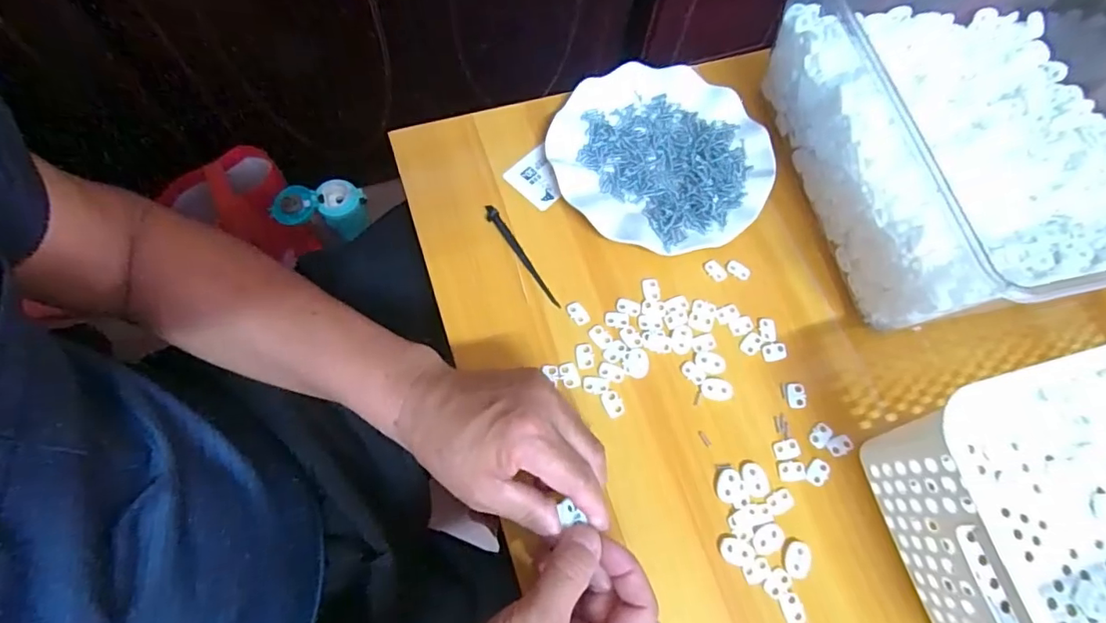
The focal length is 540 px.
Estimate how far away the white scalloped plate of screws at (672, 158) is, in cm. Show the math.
Endpoints: (545, 158), (775, 158)
Physical span ≈ 19.7 cm
Apparent span = 775 - 545 = 230 px
Distance from the camera = focal length * physical span / apparent span = 540 * 19.7 / 230 = 46.3 cm
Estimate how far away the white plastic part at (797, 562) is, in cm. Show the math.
Endpoints: (797, 540), (797, 579)
Physical span ≈ 2.7 cm
Apparent span = 579 - 540 = 39 px
Distance from the camera = focal length * physical span / apparent span = 540 * 2.7 / 39 = 37.4 cm
